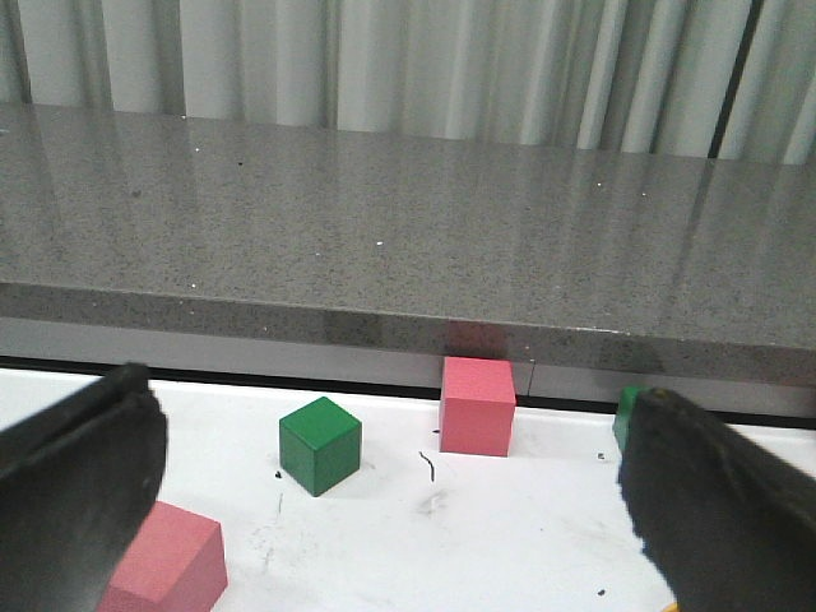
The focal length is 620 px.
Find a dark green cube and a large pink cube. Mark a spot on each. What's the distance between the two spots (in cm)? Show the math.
Dark green cube: at (321, 436), depth ≈ 48.1 cm
Large pink cube: at (477, 407), depth ≈ 51.8 cm
Gap across the image ≈ 12.4 cm
Depth gap = 51.8 - 48.1 = 3.7 cm
Straight-line distance = √(gap across the image² + depth gap²) = √(12.4² + 3.7²) = 12.9 cm
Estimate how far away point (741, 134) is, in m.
1.110
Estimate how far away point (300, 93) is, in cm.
110.3
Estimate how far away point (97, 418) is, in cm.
7.7
